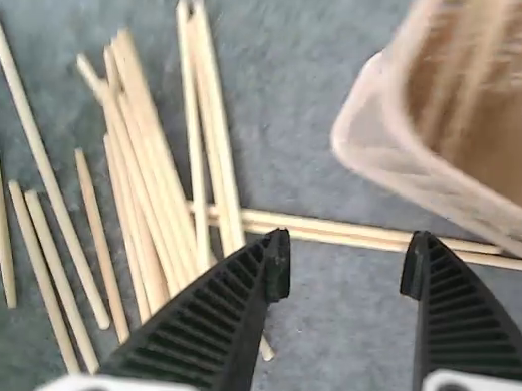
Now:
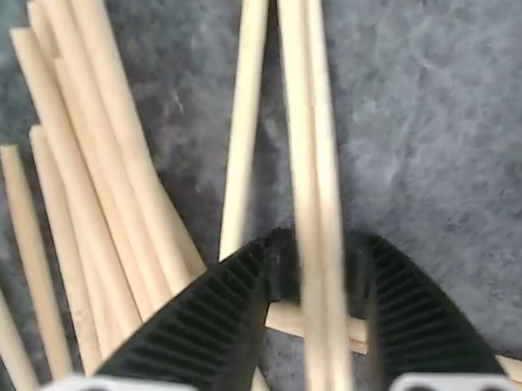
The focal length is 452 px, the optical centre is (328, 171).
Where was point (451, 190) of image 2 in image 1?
[289, 142]
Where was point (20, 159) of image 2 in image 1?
[84, 156]
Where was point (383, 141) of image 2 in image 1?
[252, 123]
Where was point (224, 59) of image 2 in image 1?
[173, 99]
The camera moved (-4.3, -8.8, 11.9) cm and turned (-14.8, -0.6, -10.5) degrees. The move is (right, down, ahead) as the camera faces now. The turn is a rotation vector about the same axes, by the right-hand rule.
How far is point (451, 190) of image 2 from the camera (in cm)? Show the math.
Match in image 1: (289, 142)
Lens distortion: small
With the camera's turn undone = (289, 142) rotated by (14.8, 0.6, 10.5) degrees = (309, 14)
Shift in y = 14 − 190 = -176 px
Pixels from centre = 14 − 171 = -157 px
Depth = (focal length × move down − pixels from centre × move ahead) ÷ shift = (452 × (-8.8) − (-157) × 11.9) ÷ (-176) = (-3977.6 − (-1868.3)) ÷ (-176) = -2109.3 ÷ (-176) = 12.0 cm
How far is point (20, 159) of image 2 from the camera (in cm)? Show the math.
Match in image 1: (84, 156)
Lens distortion: small
With the camera's turn undone = (84, 156) rotated by (14.8, 0.6, 10.5) degrees = (95, -11)
Shift in y = -11 − 159 = -170 px
Pixels from centre = -11 − 171 = -182 px
Depth = (focal length × move down − pixels from centre × move ahead) ÷ shift = (452 × (-8.8) − (-182) × 11.9) ÷ (-170) = (-3977.6 − (-2165.8)) ÷ (-170) = -1811.8 ÷ (-170) = 10.7 cm
